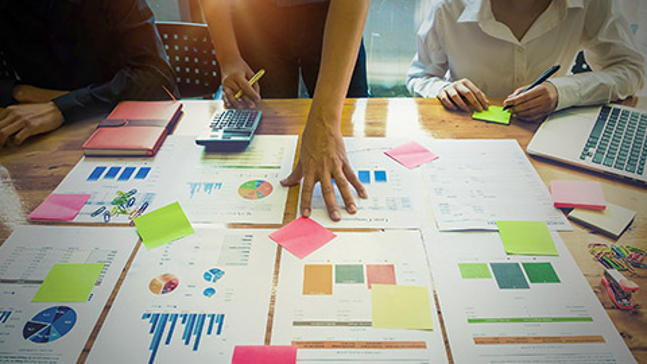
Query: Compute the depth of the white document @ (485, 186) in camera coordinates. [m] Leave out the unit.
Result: 0.685
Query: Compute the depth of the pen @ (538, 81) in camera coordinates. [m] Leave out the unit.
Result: 0.857
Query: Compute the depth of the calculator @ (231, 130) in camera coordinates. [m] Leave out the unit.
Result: 0.799
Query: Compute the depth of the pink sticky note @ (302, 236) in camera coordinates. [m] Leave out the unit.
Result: 0.605
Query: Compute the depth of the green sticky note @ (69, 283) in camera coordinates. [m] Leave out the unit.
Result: 0.546
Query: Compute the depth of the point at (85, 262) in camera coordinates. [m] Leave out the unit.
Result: 0.574
